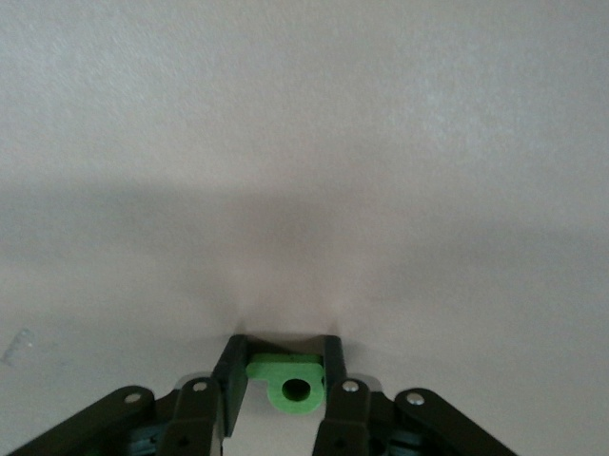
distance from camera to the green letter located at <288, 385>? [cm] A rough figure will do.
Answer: 15 cm.
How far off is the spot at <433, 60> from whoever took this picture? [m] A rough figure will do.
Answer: 0.14 m.
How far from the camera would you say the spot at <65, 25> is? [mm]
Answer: 134 mm.
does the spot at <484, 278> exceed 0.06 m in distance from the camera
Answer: Yes.
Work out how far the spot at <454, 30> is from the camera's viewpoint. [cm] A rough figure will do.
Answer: 13 cm.
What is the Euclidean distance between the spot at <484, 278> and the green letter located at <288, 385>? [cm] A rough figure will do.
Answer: 9 cm.
